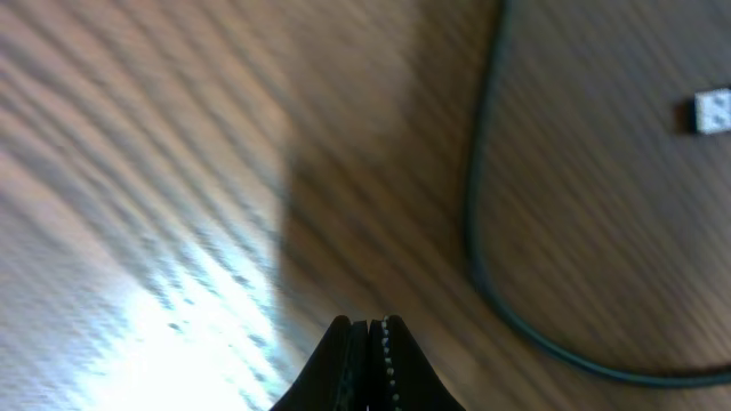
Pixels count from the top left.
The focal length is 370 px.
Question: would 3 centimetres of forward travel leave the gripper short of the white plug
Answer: Yes.

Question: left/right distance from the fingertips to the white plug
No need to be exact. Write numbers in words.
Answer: Right eleven centimetres.

